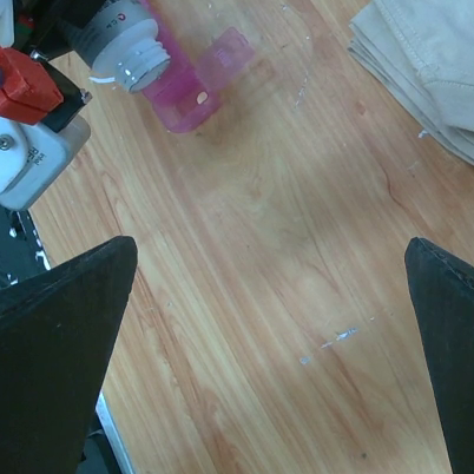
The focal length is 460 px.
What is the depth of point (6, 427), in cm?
8.3
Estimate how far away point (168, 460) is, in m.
0.31
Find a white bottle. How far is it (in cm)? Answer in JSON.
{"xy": [118, 43], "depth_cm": 26.6}
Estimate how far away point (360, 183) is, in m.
0.29
